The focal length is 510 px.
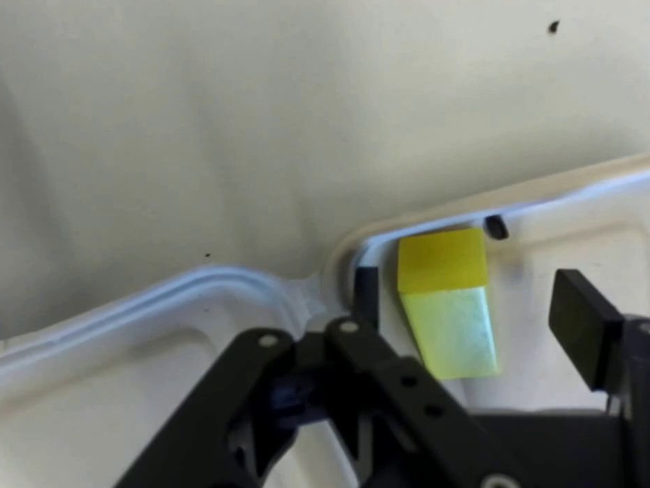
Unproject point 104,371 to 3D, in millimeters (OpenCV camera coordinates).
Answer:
(-91, 53, 220)

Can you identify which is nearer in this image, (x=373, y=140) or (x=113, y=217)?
(x=373, y=140)

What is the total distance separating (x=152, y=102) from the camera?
199 millimetres

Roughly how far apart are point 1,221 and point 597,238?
0.244m

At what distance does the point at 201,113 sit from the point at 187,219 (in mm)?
44

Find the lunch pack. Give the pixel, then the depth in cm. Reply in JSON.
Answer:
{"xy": [617, 250], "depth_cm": 17.8}

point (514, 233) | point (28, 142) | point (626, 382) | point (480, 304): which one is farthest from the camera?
point (28, 142)

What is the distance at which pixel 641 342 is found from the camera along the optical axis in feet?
0.361

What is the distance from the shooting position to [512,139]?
180 millimetres

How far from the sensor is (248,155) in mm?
200

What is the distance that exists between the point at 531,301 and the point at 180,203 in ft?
0.479

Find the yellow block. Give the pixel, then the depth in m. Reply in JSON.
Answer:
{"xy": [447, 302], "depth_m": 0.167}

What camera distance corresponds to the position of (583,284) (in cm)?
14.3

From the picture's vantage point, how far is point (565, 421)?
0.296ft

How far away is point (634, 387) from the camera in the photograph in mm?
88

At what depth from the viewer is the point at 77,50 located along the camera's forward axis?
19.6cm

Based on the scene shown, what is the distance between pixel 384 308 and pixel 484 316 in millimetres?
41

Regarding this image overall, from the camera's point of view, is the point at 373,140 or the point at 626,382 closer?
the point at 626,382

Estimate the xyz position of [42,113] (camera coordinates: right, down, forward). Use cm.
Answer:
(-10.9, -5.1, 20.8)
